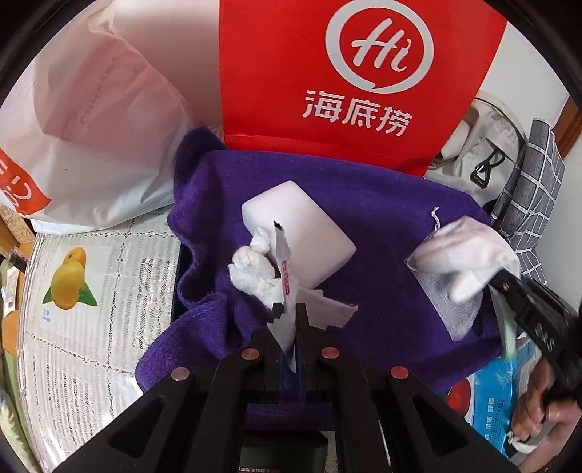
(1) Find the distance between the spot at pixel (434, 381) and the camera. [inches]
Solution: 5.0 in
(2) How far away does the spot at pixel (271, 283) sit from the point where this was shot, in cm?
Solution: 14.7 cm
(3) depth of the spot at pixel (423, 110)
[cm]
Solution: 14.0 cm
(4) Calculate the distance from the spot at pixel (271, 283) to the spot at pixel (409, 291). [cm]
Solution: 12.9 cm
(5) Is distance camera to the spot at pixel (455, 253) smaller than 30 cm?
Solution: yes
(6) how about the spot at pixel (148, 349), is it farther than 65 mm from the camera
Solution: yes
